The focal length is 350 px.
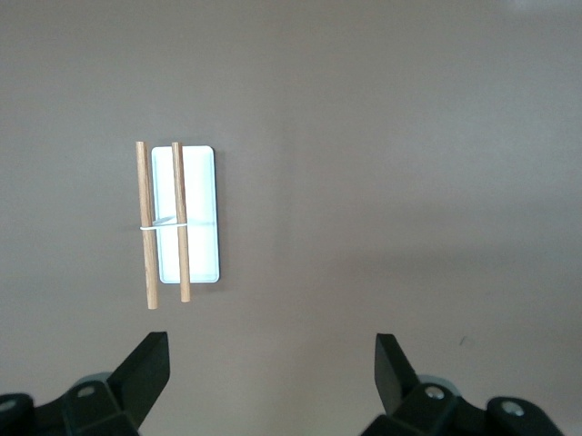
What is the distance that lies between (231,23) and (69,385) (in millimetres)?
726

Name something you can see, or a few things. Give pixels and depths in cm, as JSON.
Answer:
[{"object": "white base plate", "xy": [196, 246], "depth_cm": 62.5}]

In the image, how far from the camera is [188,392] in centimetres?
66.7

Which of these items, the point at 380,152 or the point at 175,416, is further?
the point at 175,416

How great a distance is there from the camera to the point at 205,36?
58.7 cm

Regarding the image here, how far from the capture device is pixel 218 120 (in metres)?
0.604

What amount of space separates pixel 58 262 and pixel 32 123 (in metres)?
0.248

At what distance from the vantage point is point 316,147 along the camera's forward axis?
61.0cm

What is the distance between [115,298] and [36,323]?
159mm

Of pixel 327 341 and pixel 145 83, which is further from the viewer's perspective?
pixel 327 341

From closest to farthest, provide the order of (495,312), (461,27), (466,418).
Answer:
(466,418) < (461,27) < (495,312)

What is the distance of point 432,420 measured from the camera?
93mm

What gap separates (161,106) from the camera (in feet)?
1.973

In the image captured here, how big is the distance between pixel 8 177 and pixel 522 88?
90.7cm

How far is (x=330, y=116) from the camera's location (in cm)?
60.3

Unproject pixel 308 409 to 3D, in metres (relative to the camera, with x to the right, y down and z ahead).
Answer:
(0.029, 0.359, 0.672)

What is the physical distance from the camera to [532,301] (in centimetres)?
64.4

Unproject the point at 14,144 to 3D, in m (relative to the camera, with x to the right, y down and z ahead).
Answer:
(-0.488, -0.135, 0.610)
